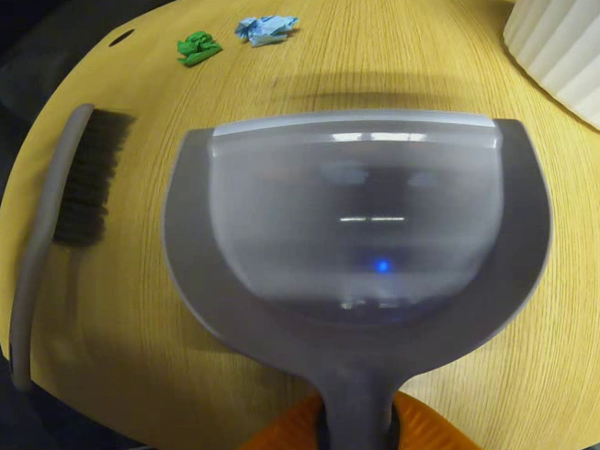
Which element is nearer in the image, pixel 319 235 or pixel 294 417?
pixel 294 417

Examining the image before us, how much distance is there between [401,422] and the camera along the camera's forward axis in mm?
74

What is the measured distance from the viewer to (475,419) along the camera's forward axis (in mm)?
108

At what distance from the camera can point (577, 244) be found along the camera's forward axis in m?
0.121

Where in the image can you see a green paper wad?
(195,47)

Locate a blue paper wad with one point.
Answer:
[264, 27]

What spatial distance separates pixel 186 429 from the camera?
146mm

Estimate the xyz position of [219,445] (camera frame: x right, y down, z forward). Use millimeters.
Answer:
(-77, 181, 137)

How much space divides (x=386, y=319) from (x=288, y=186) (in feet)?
0.326

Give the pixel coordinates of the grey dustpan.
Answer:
(355, 220)

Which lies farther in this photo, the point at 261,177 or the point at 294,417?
the point at 261,177

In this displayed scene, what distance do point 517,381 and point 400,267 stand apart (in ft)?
0.410

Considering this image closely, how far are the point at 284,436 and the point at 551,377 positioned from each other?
189mm

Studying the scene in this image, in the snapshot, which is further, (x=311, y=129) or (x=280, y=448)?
(x=311, y=129)

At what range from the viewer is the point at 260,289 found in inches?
5.95

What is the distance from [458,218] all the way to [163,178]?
20.5 centimetres

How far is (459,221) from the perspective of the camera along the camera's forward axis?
5.37 inches

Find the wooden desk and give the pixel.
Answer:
[590, 276]

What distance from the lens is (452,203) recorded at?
0.139 metres

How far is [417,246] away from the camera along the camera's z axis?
0.139 meters

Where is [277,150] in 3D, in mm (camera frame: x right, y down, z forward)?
(-15, -53, 165)

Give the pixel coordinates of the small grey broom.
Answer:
(57, 203)
